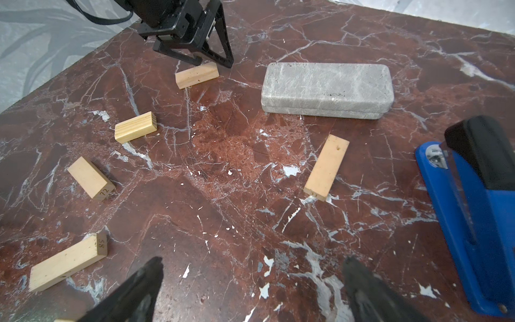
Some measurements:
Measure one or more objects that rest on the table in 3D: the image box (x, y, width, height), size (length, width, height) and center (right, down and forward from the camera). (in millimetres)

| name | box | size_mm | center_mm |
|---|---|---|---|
| gray marble box | [261, 63, 133, 56] | [157, 65, 35] | [89, -88, 258] |

